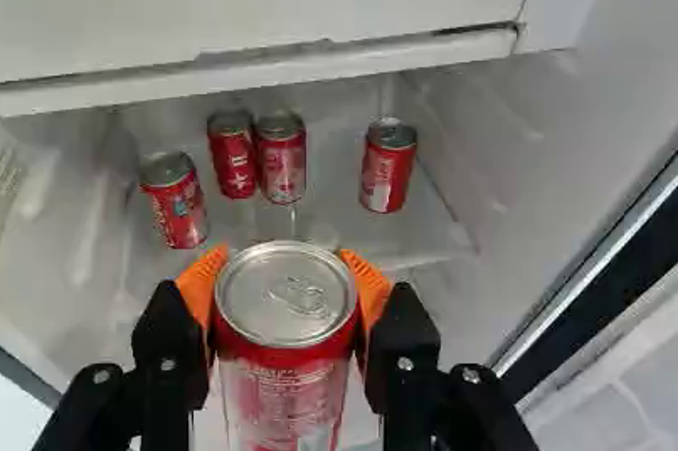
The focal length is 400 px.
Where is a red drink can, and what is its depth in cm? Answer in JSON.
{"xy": [231, 143], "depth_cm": 45.0}
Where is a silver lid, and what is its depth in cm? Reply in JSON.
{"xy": [286, 291], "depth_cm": 16.0}
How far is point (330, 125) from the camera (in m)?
0.620
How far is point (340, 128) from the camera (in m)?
0.622
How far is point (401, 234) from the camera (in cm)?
49.7
